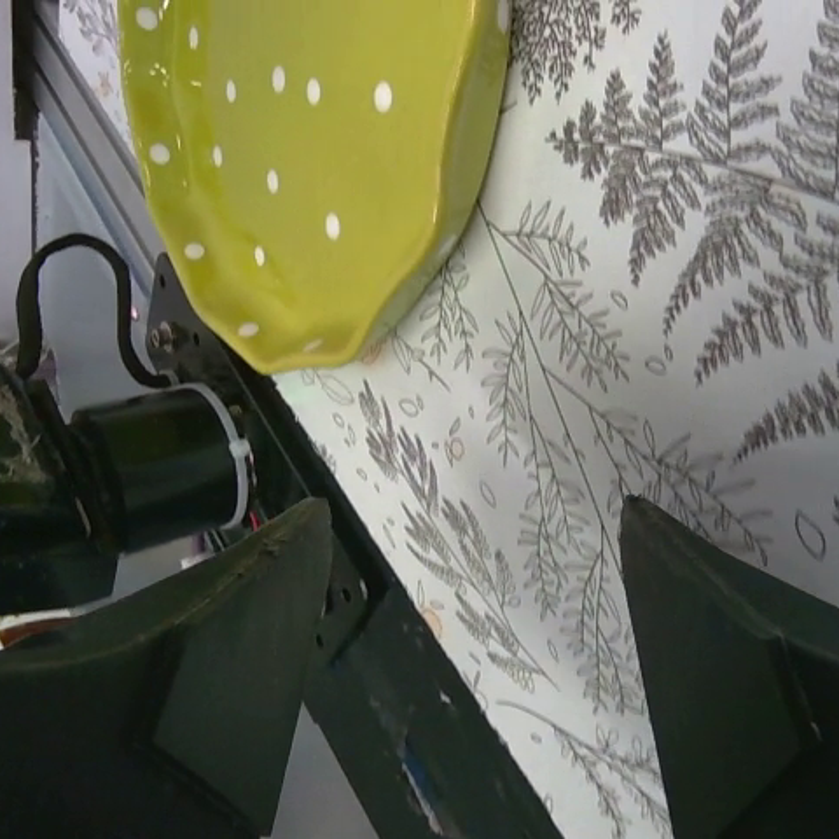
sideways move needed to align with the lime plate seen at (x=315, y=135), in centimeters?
4.9 cm to the left or so.
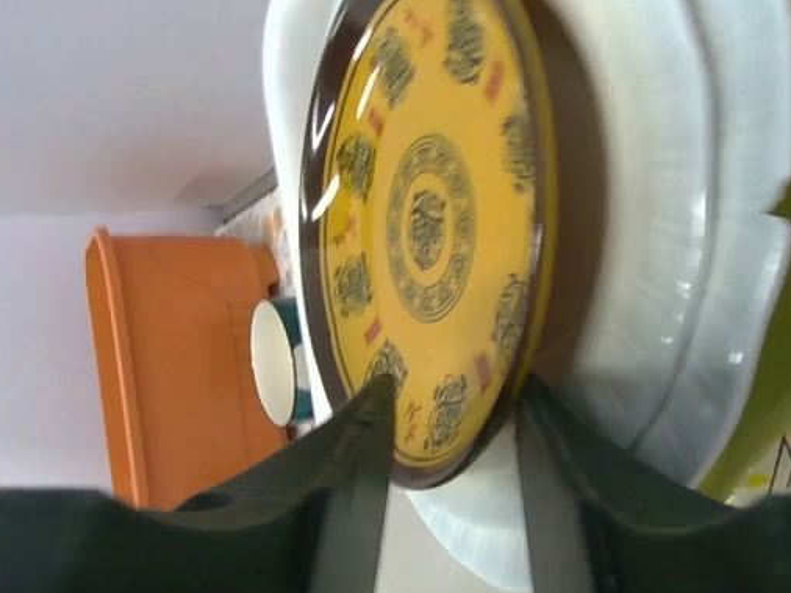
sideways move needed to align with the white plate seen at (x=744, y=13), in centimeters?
4.7 cm to the right or so.
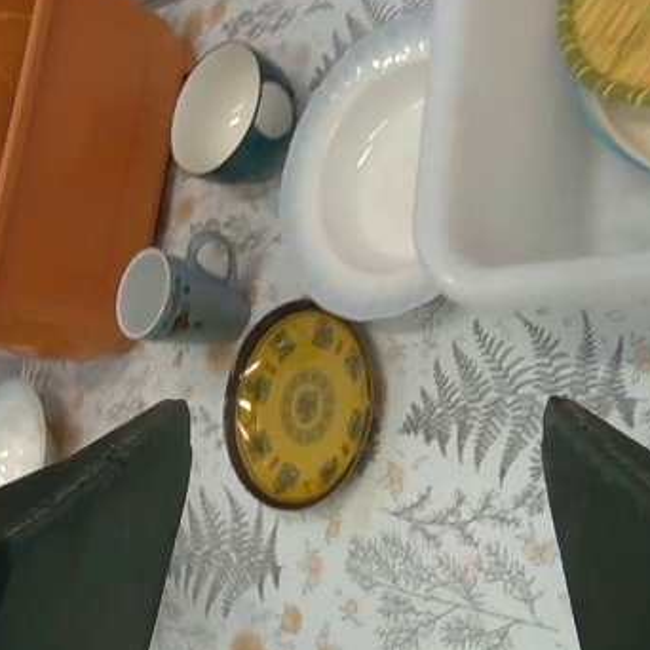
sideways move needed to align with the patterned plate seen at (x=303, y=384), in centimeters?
5.1 cm to the left or so.
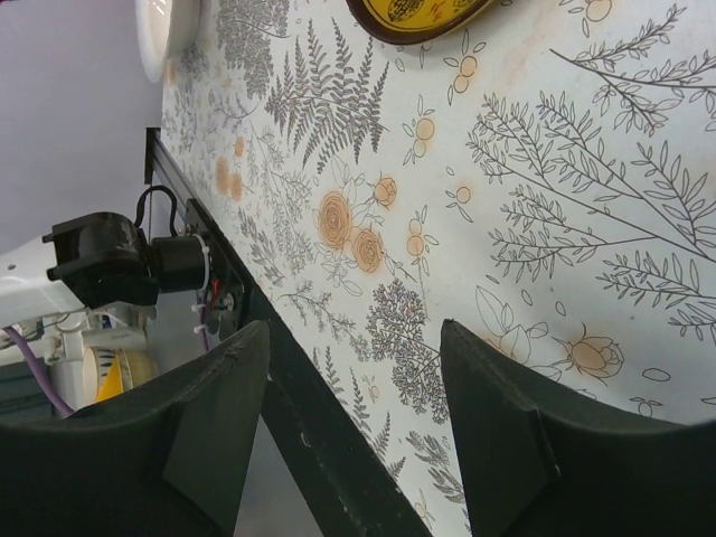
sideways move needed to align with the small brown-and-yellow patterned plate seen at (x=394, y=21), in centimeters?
1.9 cm to the right or so.
